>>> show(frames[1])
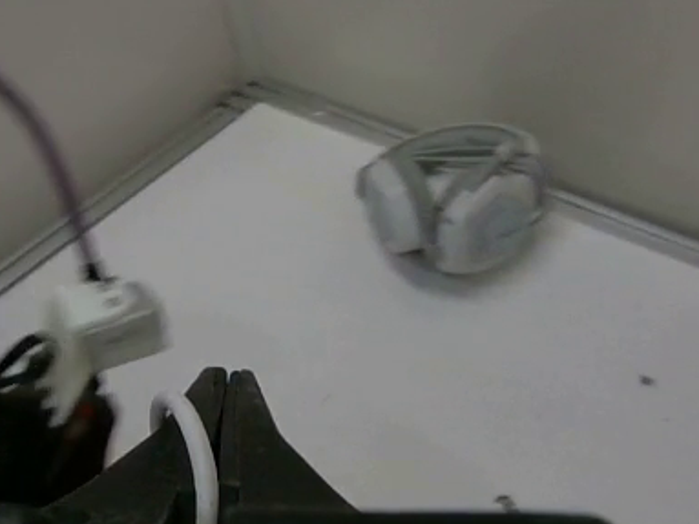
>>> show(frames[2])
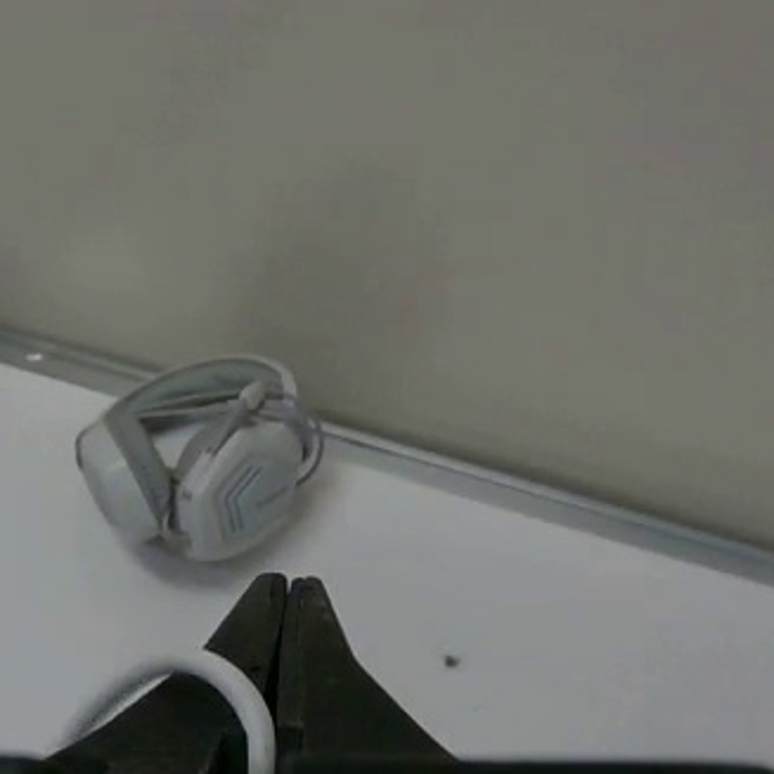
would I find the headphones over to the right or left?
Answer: Left
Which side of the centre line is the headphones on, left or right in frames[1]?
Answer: Right
